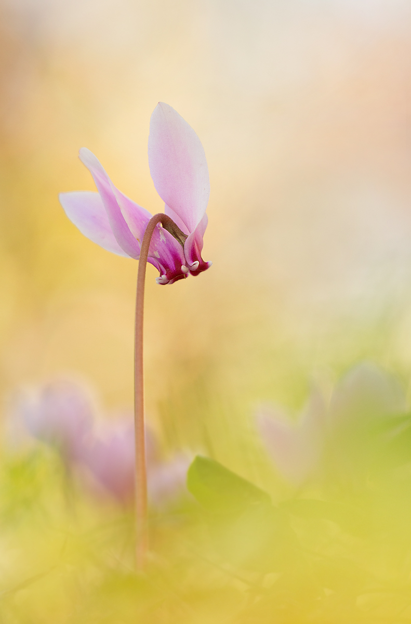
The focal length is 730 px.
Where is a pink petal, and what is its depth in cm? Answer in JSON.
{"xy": [178, 165], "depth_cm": 12.8}
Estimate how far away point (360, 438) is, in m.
0.094
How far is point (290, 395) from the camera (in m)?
0.119
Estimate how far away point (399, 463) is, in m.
0.091
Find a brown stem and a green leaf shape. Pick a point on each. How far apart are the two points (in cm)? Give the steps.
Brown stem: pixel (139, 389), depth: about 11.5 cm
Green leaf shape: pixel (222, 488), depth: about 9.8 cm
Offset across the image: about 1.7 cm
Depth offset = 11.5 - 9.8 = 1.7 cm
Distance = sqrt(offset across the image^2 + depth offset^2) = sqrt(1.7^2 + 1.7^2) = 2.4 cm
